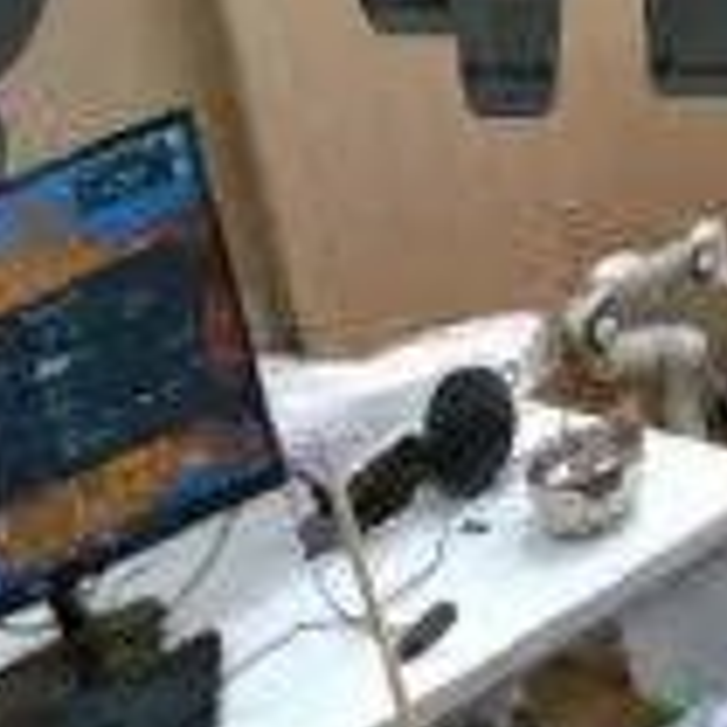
The point at [169, 495] vs the point at [688, 252]: is the first one farther from the camera? Format: JSON

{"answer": false}

The point at [24, 287] vs the point at [418, 79]: is the first one farther from the camera? Format: JSON

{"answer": false}

What's the depth of the point at [675, 384] in this frame? Use cm. A rough figure will do. Format: JSON

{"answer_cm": 275}

How far into the scene is the point at [439, 245], counting from the camera? Use cm. A rough figure will do. Format: JSON

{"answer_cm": 275}

What's the camera depth reading for the point at [266, 308]? Use cm. A rough figure will do. Format: JSON

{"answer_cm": 278}

